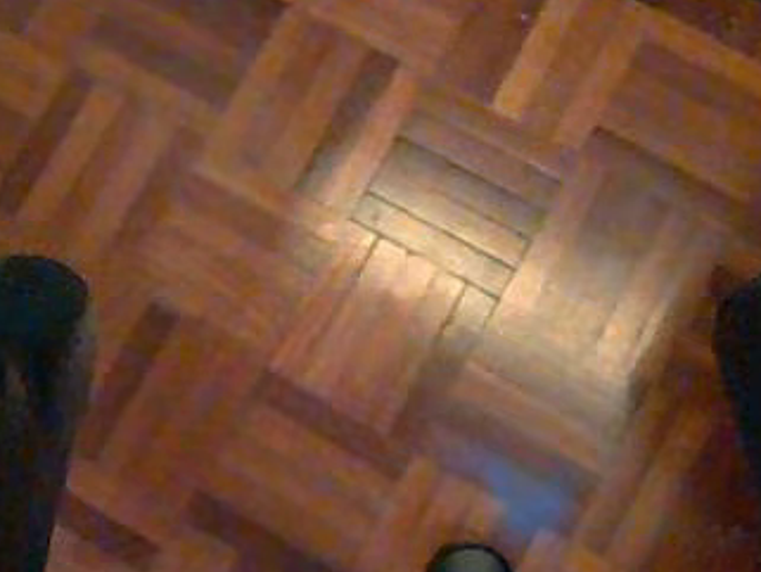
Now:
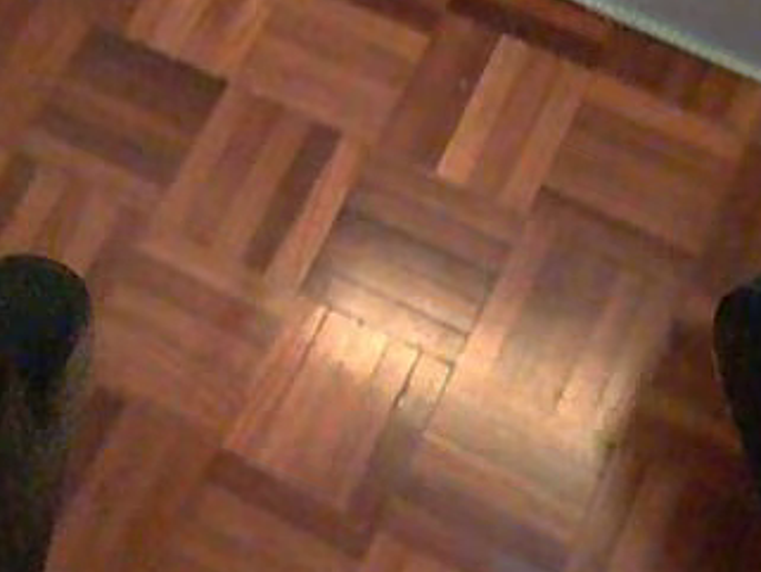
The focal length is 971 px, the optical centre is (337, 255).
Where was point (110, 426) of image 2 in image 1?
[162, 341]
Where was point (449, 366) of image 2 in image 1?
[494, 299]
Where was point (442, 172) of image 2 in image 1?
[497, 106]
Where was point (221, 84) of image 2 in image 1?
[279, 4]
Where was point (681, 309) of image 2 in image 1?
[724, 255]
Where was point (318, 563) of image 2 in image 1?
[358, 481]
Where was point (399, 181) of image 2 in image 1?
[454, 113]
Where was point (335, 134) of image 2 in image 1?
[392, 62]
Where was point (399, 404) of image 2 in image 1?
[443, 334]
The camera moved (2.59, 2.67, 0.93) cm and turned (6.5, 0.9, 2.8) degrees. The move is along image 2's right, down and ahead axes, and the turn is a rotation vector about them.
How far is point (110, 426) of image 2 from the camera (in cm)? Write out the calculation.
In image 1: (162, 341)
Lens distortion: small
Without the rotation = (162, 341) rotated by (-6.5, -0.9, -2.8) degrees = (150, 463)
Disparity in x = 150 - 110 = 40 px
Pixels from centre = 150 - 337 = -187 px
Depth = (focal length * move right - pixels from centre * move ahead) / disparity = (971 * 2.59 - (-187) * 0.93) / 40 = (2514.89 - (-173.91)) / 40 = 2688.8 / 40 = 67.2 cm
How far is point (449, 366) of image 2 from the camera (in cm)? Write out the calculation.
In image 1: (494, 299)
Lens distortion: small
Without the rotation = (494, 299) rotated by (-6.5, -0.9, -2.8) degrees = (485, 403)
Disparity in y = 403 - 366 = 37 px
Pixels from centre = 403 - 255 = 148 px
Depth = (focal length * move down - pixels from centre * move ahead) / disparity = (971 * 2.67 - 148 * 0.93) / 37 = (2592.57 - 137.64) / 37 = 2454.93 / 37 = 66.3 cm
